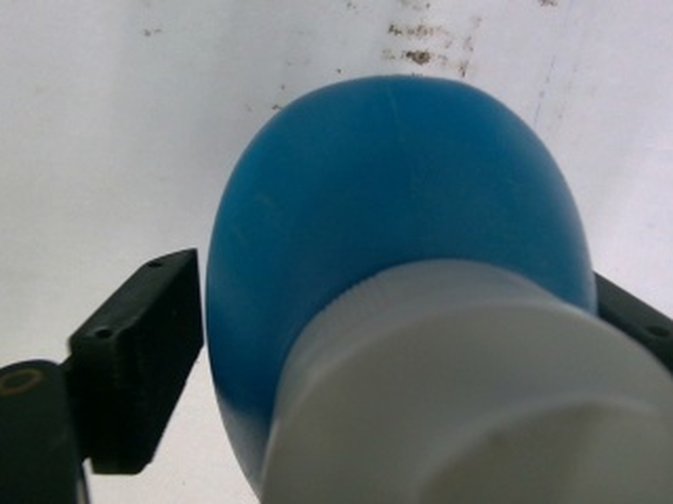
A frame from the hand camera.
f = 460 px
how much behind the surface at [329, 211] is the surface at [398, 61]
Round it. The surface at [398, 61] is farther from the camera than the surface at [329, 211] by 5 in.
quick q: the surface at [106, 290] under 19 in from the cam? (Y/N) Y
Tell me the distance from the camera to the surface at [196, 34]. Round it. The distance between the lens and the surface at [196, 34] is 8 in.
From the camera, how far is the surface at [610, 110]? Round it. The distance between the camera and the surface at [610, 110] comes out to 9 in.
